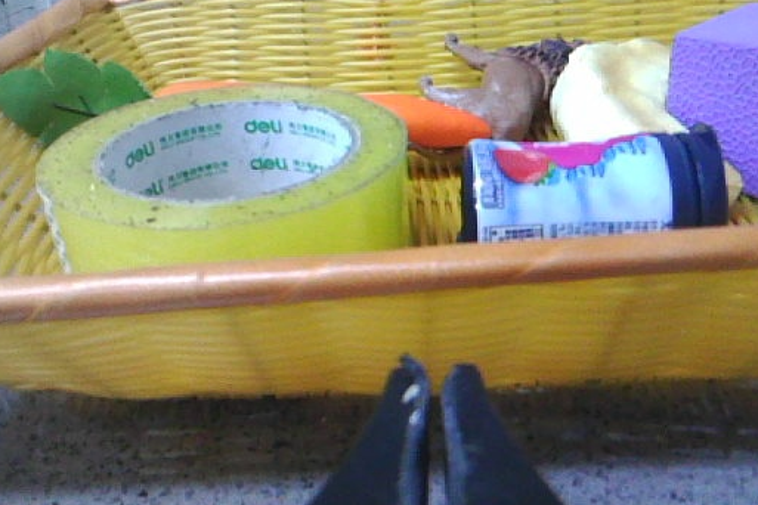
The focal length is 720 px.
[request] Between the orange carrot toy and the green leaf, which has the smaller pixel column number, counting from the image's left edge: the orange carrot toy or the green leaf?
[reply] the green leaf
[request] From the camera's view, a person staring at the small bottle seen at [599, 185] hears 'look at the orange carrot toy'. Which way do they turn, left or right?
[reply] left
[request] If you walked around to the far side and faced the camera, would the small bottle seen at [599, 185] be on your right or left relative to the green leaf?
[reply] left
